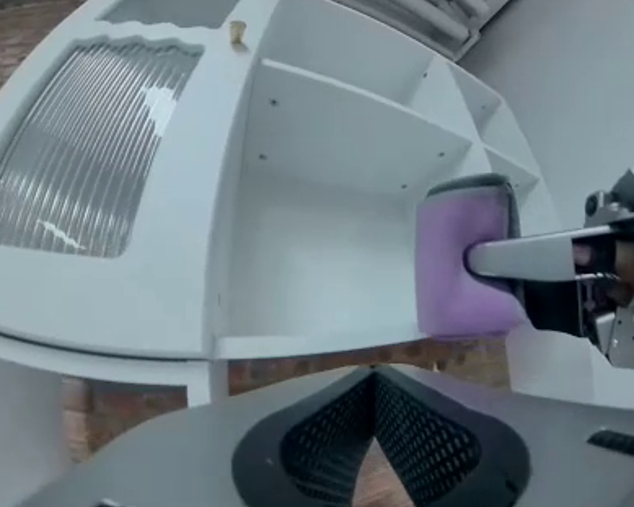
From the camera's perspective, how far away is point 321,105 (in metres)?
0.33

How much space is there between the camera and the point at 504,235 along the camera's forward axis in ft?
0.48

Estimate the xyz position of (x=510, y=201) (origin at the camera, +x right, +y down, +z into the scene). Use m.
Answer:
(0.142, -0.039, 0.144)

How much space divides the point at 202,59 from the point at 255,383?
19.79 inches

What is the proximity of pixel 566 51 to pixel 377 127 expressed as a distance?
1.09 metres

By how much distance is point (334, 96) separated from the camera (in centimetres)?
31.5

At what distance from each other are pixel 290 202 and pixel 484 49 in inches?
55.88

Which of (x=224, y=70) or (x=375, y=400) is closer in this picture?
(x=375, y=400)

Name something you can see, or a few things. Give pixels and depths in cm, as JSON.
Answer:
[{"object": "cloth", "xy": [458, 261], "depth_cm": 16.6}]

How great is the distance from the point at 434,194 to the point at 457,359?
0.61 meters

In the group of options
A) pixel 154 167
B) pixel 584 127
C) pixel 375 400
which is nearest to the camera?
pixel 375 400

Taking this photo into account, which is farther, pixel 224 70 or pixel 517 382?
pixel 517 382

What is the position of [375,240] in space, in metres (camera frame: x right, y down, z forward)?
(0.130, -0.029, 0.539)

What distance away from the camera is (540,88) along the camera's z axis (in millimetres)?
641

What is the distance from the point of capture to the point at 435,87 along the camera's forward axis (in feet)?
1.59

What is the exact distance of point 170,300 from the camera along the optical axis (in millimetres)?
159

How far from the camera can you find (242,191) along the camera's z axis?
478mm

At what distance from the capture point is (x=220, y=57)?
0.763 ft
